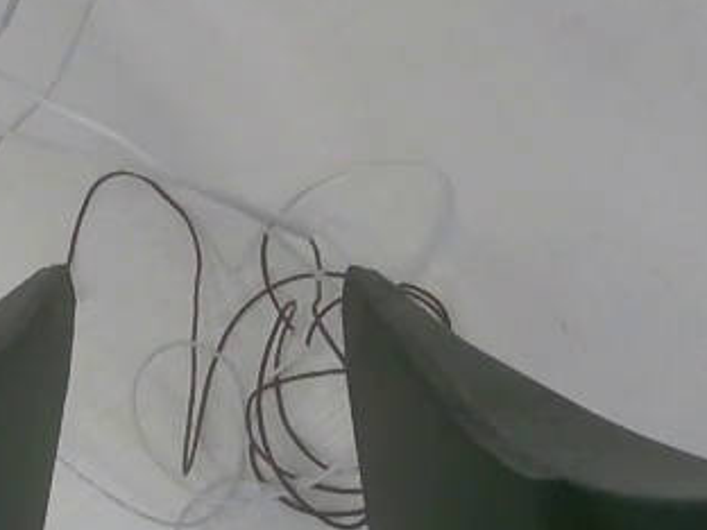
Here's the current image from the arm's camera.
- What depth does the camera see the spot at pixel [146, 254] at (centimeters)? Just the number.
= 38.8
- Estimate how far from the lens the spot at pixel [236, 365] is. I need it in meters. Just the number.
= 0.374
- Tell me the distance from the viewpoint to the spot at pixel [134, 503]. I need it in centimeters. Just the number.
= 36.3
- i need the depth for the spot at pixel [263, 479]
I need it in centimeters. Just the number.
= 36.2
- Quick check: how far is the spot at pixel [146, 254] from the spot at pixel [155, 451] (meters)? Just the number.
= 0.086
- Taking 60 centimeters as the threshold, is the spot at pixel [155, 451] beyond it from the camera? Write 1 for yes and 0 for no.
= 0
